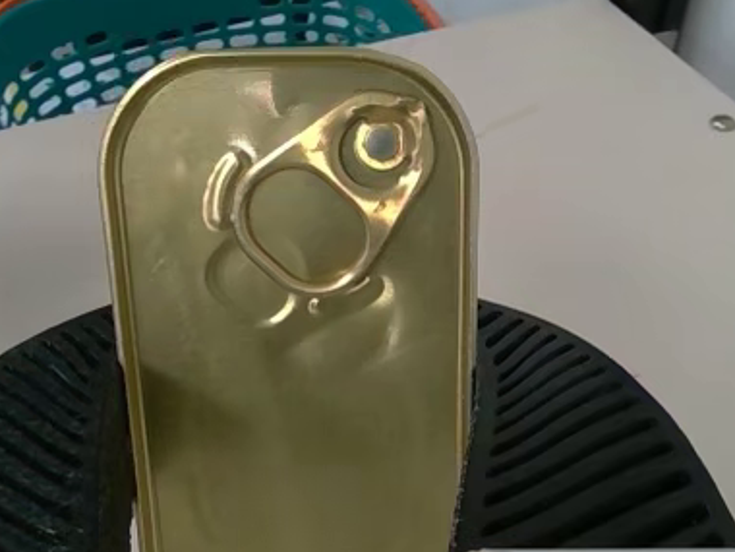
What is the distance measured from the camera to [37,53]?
68.1 centimetres

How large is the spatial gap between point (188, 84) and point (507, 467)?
6.3 centimetres

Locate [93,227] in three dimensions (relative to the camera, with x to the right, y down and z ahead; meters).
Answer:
(-0.150, -0.026, 0.417)

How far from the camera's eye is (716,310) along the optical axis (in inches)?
13.43

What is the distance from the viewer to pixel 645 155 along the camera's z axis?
422 millimetres

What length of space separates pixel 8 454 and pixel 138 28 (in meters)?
0.688

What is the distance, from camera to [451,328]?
0.104 metres

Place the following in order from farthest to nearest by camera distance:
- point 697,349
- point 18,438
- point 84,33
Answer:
point 84,33 > point 697,349 > point 18,438

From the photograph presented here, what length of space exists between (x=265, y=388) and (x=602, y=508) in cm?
4.8

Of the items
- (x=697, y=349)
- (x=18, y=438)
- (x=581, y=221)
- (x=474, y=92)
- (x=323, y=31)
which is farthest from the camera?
(x=323, y=31)

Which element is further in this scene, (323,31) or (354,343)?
(323,31)

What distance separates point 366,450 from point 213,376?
2.4 centimetres

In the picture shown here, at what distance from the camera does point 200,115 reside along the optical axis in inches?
3.97

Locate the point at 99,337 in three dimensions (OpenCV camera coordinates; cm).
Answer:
(-3.9, 0.9, 10.9)

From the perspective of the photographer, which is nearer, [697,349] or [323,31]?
[697,349]

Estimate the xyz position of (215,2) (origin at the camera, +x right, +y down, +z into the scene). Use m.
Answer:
(-0.141, -0.252, 0.713)

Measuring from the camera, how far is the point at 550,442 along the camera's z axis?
0.088 meters

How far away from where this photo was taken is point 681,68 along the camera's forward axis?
1.572 ft

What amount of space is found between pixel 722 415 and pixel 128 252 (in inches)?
10.69

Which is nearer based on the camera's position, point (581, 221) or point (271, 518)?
point (271, 518)

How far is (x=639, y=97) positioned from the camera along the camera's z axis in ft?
1.511

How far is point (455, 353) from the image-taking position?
4.12 inches

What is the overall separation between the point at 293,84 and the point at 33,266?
341mm
